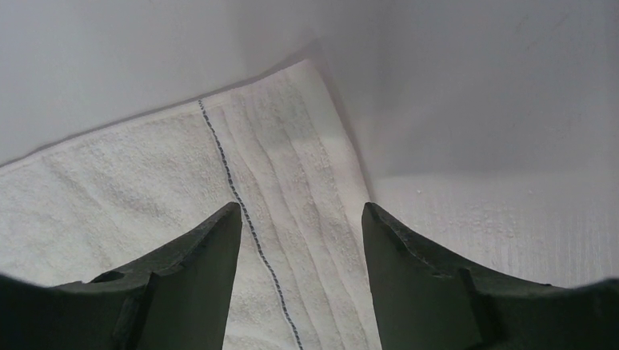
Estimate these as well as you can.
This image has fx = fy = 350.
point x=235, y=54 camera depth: 16 cm
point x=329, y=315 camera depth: 20 cm
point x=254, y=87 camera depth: 17 cm
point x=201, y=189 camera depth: 20 cm
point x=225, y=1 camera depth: 16 cm
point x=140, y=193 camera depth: 22 cm
